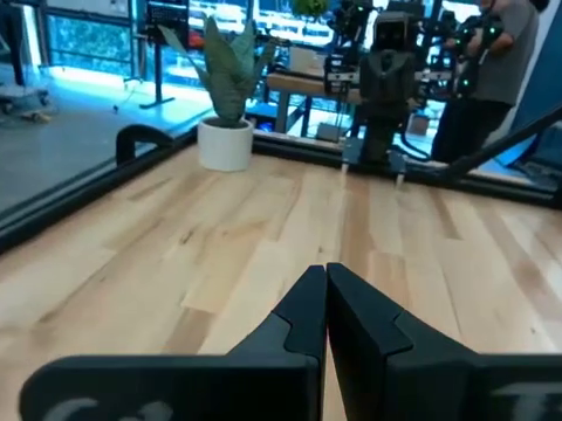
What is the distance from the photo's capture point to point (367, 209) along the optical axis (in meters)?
0.593

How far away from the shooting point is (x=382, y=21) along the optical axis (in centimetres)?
60.3

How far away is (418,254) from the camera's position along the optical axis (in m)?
0.480

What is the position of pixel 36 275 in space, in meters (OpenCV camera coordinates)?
(-0.224, 0.060, 0.348)

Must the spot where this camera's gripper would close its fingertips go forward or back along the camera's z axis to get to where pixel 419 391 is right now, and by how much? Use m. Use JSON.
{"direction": "back", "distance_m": 0.063}

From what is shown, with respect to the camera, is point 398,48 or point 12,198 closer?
point 398,48

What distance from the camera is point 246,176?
0.662 meters

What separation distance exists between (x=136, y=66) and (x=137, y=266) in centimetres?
440.2

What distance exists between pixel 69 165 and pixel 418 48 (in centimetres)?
277.5

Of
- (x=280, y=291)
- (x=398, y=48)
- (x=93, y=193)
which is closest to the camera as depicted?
(x=280, y=291)

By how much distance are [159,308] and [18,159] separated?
303.0cm

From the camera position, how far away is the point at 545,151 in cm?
319.0

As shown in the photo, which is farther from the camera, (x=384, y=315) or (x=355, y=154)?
(x=355, y=154)

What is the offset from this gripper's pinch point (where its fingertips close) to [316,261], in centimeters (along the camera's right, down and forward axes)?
(2.9, 3.9, 32.7)

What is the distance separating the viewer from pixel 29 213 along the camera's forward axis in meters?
0.414

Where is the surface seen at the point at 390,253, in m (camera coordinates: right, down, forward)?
(0.138, 0.054, 0.475)

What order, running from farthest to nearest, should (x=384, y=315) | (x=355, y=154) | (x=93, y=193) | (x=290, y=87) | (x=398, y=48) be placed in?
(x=290, y=87) → (x=355, y=154) → (x=398, y=48) → (x=93, y=193) → (x=384, y=315)

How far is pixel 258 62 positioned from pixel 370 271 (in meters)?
0.370

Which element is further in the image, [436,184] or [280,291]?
[436,184]

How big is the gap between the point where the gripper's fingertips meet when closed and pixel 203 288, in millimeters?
275

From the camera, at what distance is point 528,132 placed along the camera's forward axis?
0.645m

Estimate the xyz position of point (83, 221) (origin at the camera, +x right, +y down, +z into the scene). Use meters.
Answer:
(-0.232, 0.013, 0.449)

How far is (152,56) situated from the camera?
13.586 ft

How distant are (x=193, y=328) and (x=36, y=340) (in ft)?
0.371

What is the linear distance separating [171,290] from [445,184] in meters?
0.577

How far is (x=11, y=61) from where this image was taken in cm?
354.7

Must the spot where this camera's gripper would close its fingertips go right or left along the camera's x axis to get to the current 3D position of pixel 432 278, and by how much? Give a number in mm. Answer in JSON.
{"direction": "right", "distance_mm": 162}
